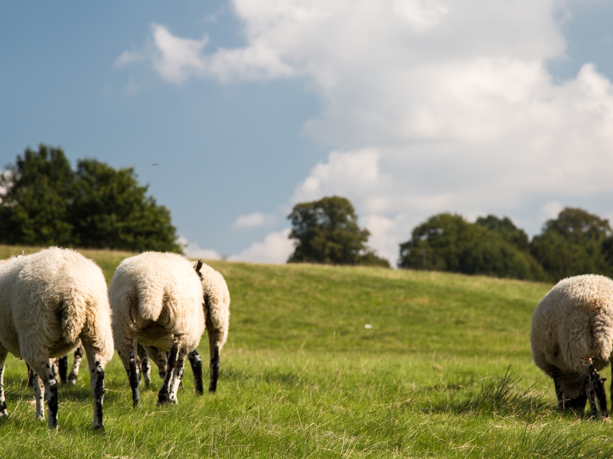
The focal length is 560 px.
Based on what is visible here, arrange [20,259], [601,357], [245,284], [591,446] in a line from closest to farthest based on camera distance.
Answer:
1. [591,446]
2. [20,259]
3. [601,357]
4. [245,284]

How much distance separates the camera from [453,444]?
5.43m

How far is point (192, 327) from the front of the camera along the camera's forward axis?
8.17 meters

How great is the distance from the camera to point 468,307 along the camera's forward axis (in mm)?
35079

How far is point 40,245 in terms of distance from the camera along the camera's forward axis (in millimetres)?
55326

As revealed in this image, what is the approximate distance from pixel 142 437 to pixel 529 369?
40.4ft

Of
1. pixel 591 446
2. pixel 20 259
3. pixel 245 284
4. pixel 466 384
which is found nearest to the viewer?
pixel 591 446

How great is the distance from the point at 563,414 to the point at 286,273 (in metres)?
32.7

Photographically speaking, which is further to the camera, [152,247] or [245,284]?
[152,247]

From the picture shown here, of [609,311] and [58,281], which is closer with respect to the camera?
[58,281]

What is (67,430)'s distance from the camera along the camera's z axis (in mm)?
5673

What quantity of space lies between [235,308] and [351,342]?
27.8ft

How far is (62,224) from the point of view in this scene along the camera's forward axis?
192 ft

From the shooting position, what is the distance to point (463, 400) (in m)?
8.24

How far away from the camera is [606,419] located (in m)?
7.61

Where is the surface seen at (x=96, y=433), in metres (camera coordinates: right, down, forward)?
(-2.08, 2.03, 5.45)

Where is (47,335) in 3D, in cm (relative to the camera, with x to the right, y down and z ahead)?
(-284, 117, 606)

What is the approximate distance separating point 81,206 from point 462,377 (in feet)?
190

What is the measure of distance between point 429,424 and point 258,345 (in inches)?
658

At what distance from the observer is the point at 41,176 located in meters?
72.9

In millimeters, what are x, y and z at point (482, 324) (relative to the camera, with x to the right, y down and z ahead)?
(9720, 5250, 30961)

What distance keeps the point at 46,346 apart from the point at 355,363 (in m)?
8.14

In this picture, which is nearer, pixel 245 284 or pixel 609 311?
pixel 609 311
